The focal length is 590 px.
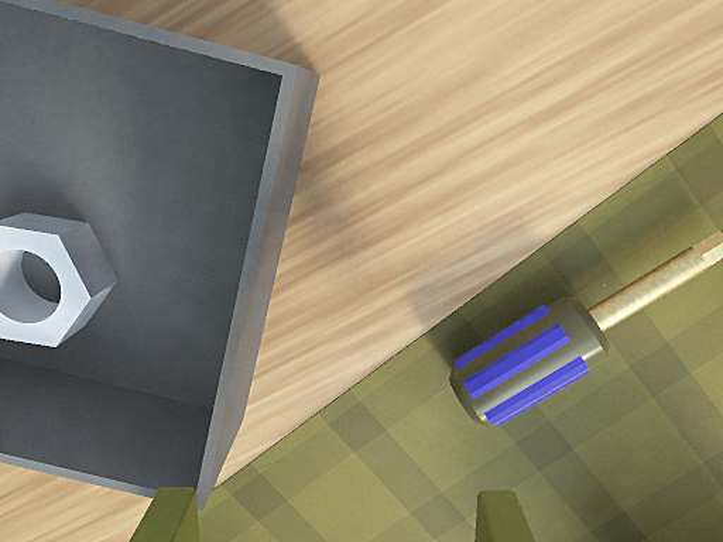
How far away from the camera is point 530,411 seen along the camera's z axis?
0.222 meters

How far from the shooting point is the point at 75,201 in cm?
20.4

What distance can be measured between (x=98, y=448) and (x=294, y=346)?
7.2 centimetres

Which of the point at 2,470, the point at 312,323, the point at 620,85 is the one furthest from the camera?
the point at 2,470

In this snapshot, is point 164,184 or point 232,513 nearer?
point 164,184

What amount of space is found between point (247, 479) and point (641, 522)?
6.14 inches

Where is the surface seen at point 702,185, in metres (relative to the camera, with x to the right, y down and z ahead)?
(0.114, -0.028, 0.198)

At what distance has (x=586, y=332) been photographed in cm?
18.7

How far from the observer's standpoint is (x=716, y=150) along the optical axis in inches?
7.66

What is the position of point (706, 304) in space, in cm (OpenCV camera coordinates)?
(12.1, 1.2, 20.9)

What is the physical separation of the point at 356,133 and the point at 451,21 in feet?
0.150

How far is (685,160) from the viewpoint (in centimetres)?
19.6

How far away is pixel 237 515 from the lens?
0.239 m

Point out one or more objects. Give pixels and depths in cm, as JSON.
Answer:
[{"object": "bin", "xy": [158, 230], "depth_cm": 20.6}, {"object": "screwdriver", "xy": [561, 342], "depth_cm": 18.8}, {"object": "nut", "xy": [72, 268], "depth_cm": 18.9}]

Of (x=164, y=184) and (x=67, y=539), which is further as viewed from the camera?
(x=67, y=539)

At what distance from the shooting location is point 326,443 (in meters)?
0.229

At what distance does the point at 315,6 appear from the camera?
188mm

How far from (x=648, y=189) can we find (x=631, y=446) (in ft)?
0.320
